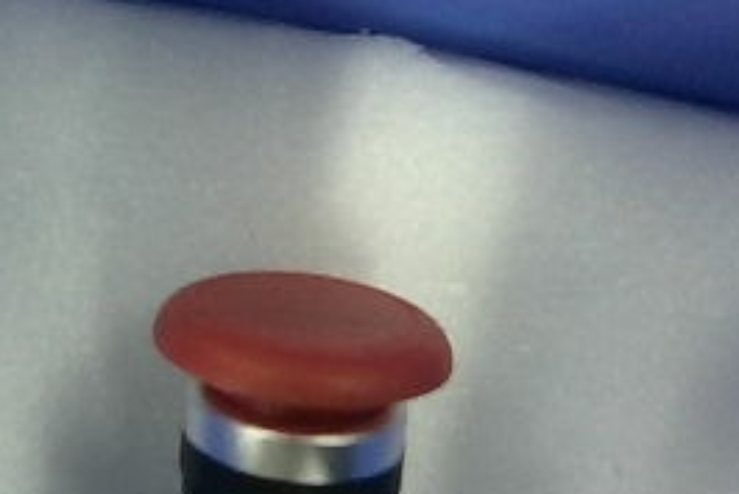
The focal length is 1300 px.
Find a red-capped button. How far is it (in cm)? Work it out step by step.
Position in the image: (305, 353)
Endpoints: (154, 331), (446, 373)
Apparent span = sqrt((446 - 154)**2 + (373 - 331)**2) = 295 px
Actual span ~ 3.8 cm
Depth = focal length * actual span / apparent span = 1300 * 3.8 / 295 = 16.7 cm
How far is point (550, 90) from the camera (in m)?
0.186
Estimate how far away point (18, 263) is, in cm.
19.2
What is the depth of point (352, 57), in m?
0.185
